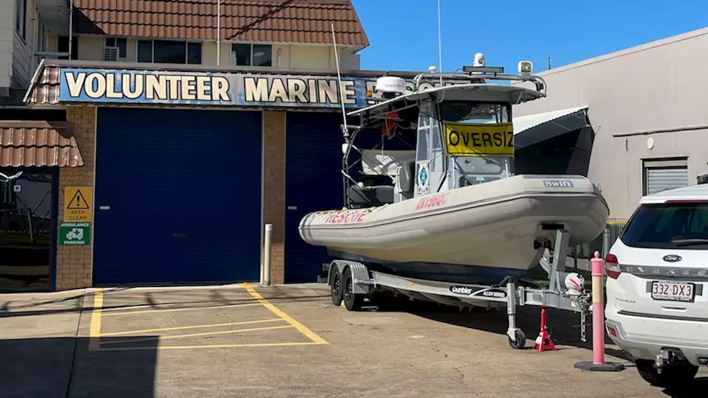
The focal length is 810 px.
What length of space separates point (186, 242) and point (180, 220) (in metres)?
0.45

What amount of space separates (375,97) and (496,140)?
2647mm

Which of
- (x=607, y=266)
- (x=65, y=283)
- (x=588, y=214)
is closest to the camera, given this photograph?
(x=607, y=266)

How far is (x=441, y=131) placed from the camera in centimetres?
1028

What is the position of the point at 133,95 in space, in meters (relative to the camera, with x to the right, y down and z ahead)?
(-4.11, -1.94, 15.04)

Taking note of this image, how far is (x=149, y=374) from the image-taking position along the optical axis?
758 cm

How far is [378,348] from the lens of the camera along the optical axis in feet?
29.8

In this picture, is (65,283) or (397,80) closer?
(397,80)

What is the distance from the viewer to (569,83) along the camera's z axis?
62.8 ft

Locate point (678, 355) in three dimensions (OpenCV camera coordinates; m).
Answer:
(2.43, 1.17, 6.04)

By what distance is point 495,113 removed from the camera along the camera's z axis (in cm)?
1050

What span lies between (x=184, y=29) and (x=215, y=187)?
711 cm

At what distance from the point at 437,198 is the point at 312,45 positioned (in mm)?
13292

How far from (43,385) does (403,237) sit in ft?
14.7

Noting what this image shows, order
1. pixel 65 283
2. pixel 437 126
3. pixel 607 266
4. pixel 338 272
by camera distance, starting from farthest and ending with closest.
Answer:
pixel 65 283 → pixel 338 272 → pixel 437 126 → pixel 607 266

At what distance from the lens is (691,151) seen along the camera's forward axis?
15.3 m

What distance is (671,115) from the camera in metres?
15.9

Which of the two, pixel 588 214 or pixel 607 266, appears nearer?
pixel 607 266

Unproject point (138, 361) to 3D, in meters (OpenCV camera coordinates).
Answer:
(-2.20, 1.66, 8.23)

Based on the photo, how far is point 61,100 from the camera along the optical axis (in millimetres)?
14695

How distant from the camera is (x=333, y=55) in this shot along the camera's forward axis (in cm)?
2216

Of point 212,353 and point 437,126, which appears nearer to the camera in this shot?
point 212,353

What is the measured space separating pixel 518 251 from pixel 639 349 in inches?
107
